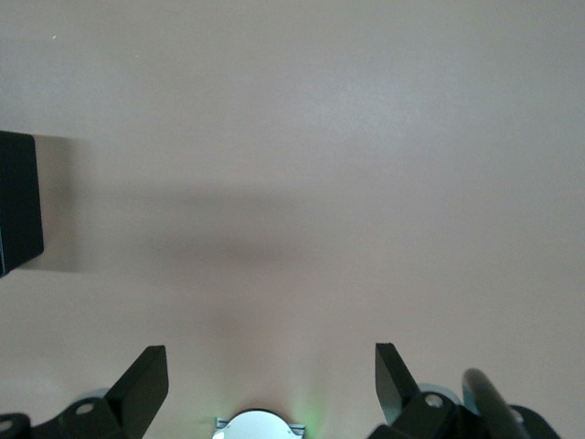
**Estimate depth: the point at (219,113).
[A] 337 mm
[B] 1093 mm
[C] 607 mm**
[C] 607 mm

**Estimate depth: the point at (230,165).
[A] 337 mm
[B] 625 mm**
[B] 625 mm

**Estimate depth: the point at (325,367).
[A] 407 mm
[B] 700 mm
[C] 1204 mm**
[B] 700 mm

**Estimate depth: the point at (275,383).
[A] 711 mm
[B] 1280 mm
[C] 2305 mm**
[A] 711 mm

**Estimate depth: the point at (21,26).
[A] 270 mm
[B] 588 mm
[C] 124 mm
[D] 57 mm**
[B] 588 mm

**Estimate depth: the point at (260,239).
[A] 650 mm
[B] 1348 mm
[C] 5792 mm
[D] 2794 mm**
[A] 650 mm

